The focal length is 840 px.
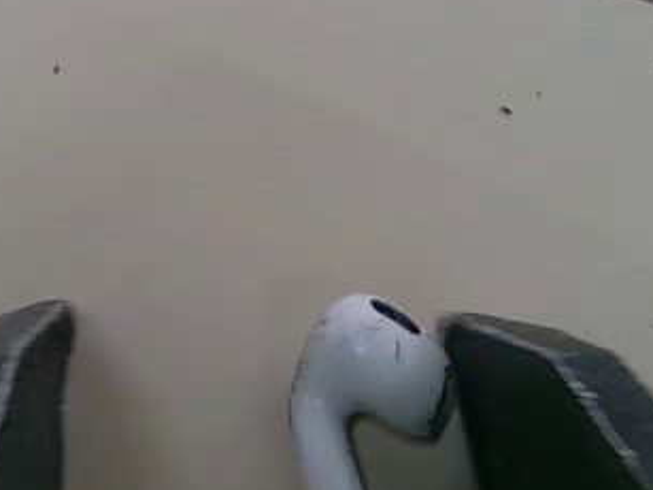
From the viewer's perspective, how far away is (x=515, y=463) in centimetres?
8.9

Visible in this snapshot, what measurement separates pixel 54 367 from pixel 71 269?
19 mm

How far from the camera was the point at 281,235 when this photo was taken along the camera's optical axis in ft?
0.36

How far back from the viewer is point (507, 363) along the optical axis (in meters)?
0.09

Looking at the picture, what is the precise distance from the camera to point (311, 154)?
0.12 meters

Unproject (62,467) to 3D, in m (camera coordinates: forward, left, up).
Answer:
(0.089, 0.029, -0.025)

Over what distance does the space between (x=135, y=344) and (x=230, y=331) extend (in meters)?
0.01

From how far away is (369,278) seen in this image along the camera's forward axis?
0.11m

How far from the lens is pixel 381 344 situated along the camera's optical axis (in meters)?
0.09

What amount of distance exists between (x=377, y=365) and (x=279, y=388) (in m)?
0.01

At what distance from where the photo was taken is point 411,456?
10.1 centimetres

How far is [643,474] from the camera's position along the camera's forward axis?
0.07 m

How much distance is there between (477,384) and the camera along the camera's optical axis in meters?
0.10

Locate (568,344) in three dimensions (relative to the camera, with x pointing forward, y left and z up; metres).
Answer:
(0.086, -0.024, -0.010)

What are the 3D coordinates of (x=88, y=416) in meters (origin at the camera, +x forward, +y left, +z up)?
(0.093, 0.027, -0.020)

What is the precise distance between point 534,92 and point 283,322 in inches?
2.22

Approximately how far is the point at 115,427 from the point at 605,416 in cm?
5.2
